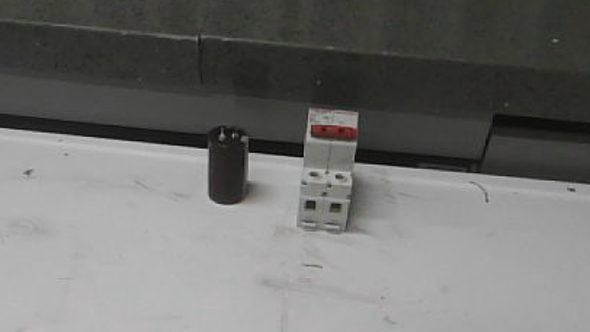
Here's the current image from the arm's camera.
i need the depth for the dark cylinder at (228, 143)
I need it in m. 0.507 m
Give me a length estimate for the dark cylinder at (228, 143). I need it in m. 0.056 m
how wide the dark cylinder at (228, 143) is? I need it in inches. 1.1 in
